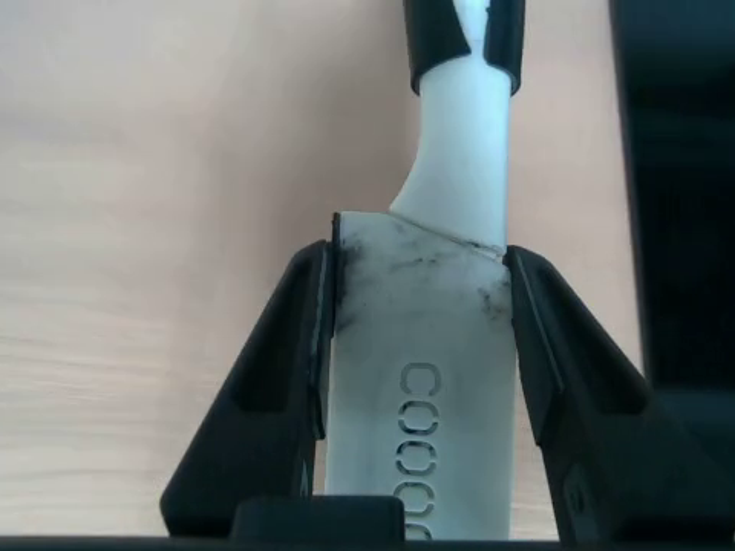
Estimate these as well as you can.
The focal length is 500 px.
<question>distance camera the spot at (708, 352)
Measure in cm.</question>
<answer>22.8 cm</answer>
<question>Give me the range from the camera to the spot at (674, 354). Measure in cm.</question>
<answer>22.8 cm</answer>
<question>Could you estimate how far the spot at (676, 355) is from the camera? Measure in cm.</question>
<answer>22.8 cm</answer>
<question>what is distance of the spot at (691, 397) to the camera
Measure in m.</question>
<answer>0.224 m</answer>
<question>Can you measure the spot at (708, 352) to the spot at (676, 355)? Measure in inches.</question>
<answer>0.6 in</answer>
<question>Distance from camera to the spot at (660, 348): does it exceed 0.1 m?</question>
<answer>Yes</answer>
